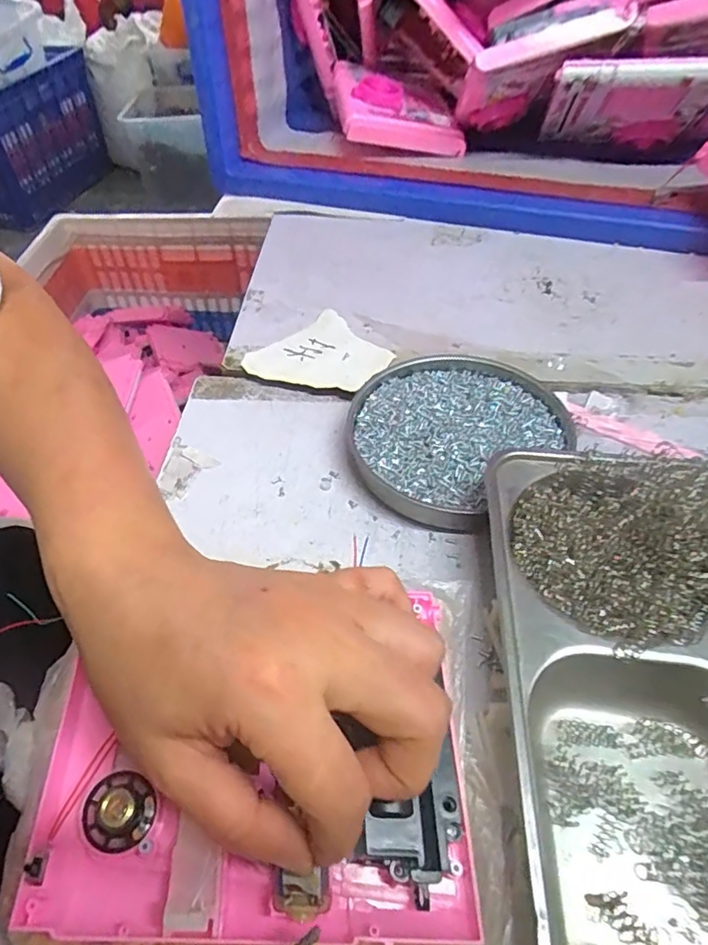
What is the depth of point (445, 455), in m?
0.348
